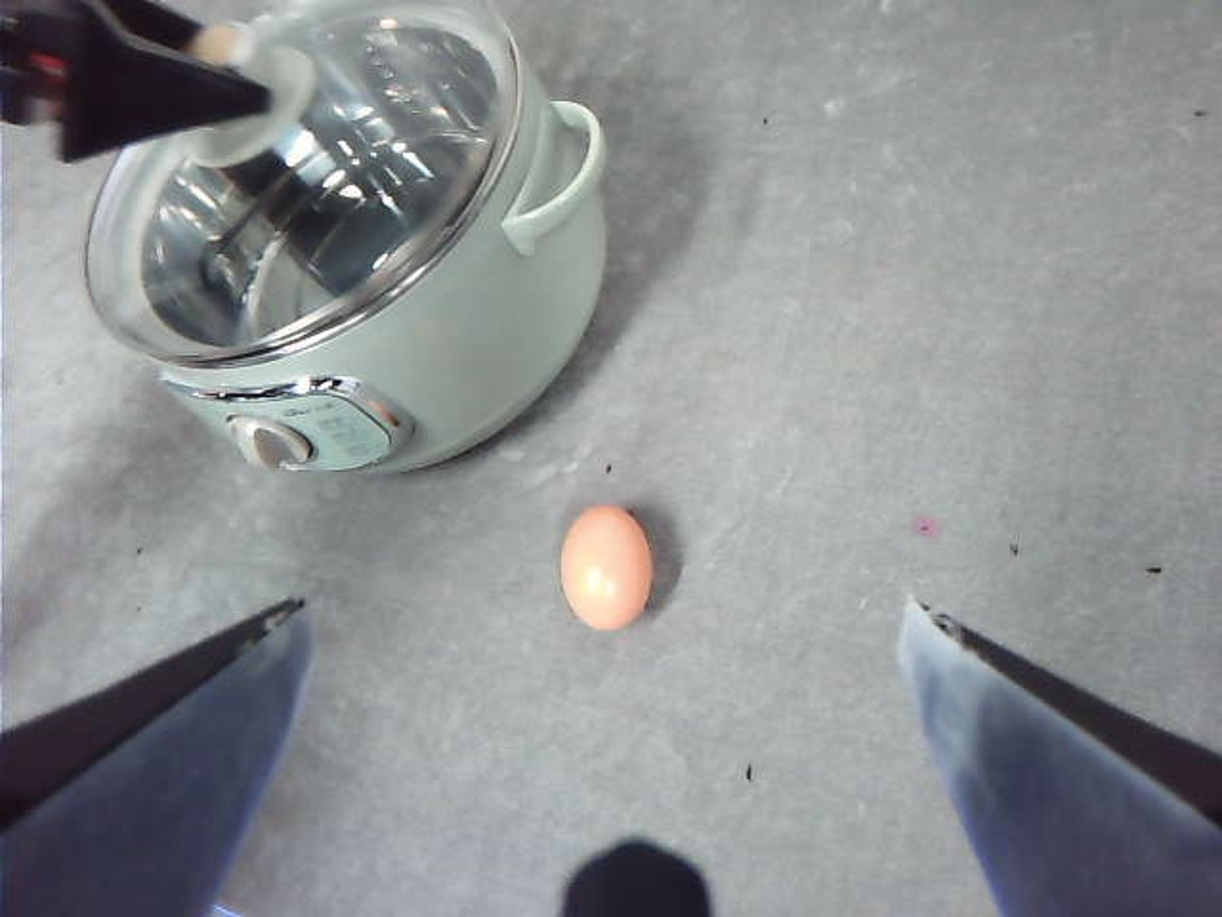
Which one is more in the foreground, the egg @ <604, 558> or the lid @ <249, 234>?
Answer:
The egg
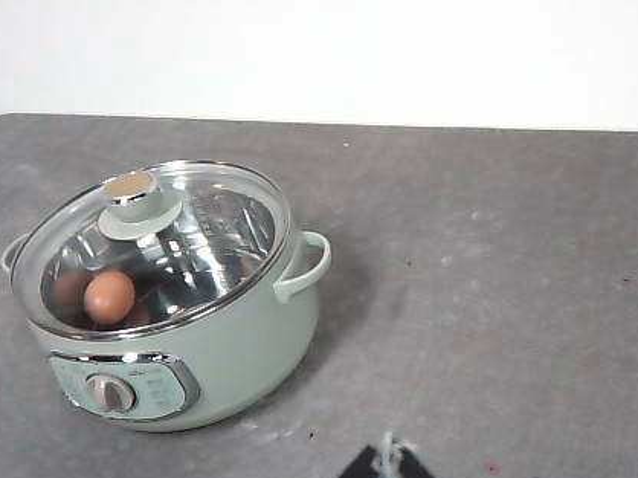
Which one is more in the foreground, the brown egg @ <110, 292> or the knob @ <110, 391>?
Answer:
The knob
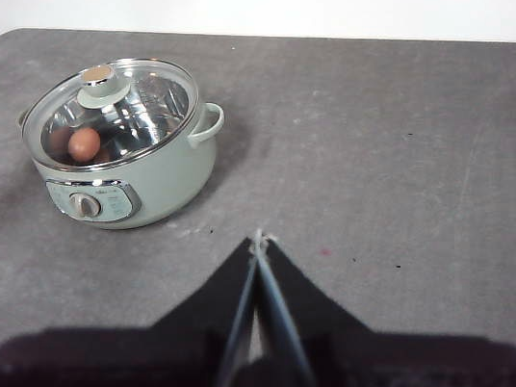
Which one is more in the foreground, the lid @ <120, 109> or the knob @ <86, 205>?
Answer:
The knob
